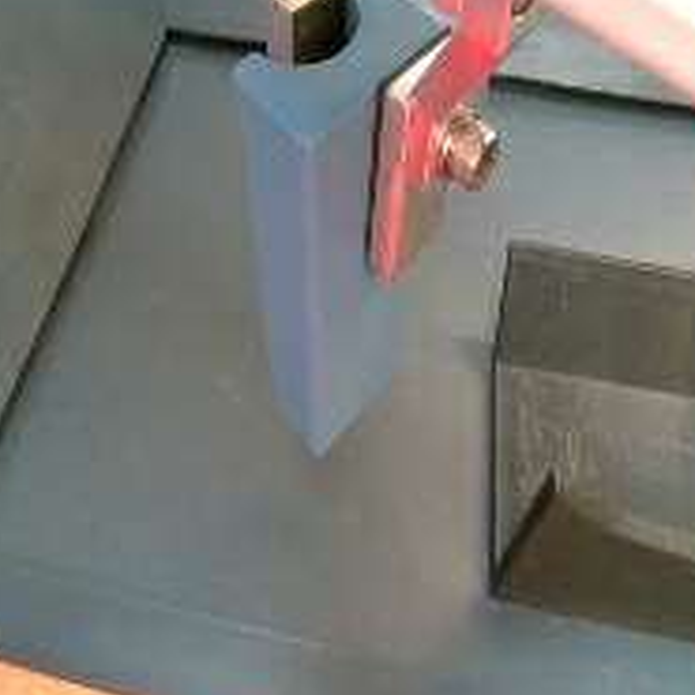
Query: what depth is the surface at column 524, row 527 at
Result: That's 19.0 centimetres.
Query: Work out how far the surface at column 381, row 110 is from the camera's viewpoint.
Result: Approximately 13.2 centimetres.
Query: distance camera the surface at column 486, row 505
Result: I'd say 24.3 centimetres.
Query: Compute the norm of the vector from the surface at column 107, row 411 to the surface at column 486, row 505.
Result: Somewhere around 16.4 centimetres.
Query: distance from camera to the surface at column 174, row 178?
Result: Depth: 31.3 centimetres.
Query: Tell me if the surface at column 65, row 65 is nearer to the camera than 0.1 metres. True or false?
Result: False.
